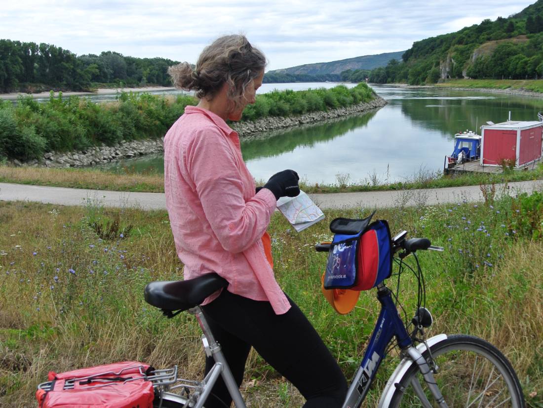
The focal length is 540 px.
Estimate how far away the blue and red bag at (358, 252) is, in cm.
209.4
